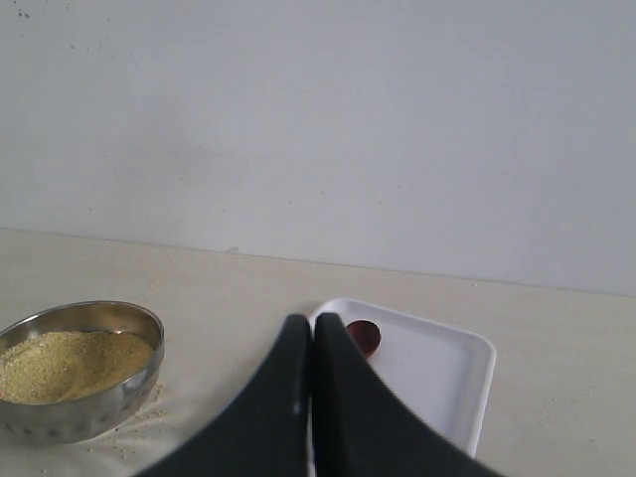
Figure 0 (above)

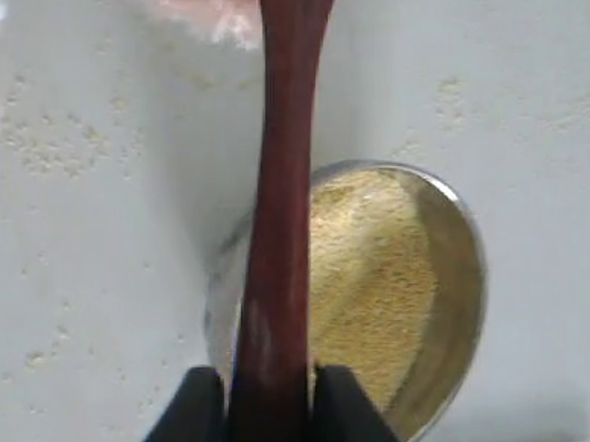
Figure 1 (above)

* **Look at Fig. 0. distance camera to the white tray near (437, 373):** 48.0 cm
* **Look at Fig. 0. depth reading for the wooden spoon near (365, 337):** 51.7 cm
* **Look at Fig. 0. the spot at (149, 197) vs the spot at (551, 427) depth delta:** 30.4 cm
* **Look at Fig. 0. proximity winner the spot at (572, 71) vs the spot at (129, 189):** the spot at (572, 71)
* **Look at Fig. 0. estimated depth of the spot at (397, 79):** 59.1 cm
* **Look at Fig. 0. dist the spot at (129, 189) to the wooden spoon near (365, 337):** 42.1 cm
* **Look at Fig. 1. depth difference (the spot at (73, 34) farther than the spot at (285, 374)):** 19.5 cm
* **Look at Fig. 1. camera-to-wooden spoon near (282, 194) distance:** 11.0 cm
